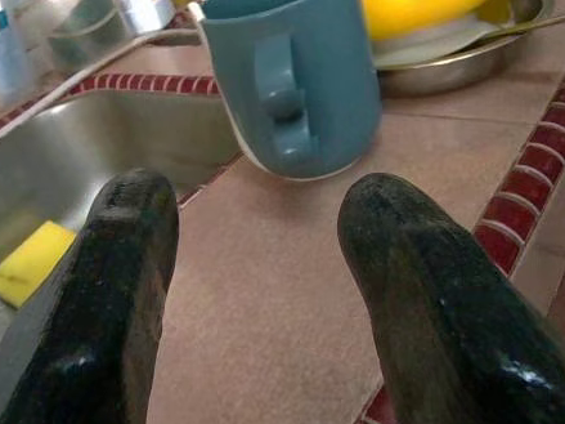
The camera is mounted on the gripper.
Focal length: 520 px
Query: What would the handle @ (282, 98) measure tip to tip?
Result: 5.5 centimeters
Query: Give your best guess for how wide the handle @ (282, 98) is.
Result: 1.8 centimeters
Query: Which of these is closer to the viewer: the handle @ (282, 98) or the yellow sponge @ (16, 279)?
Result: The handle
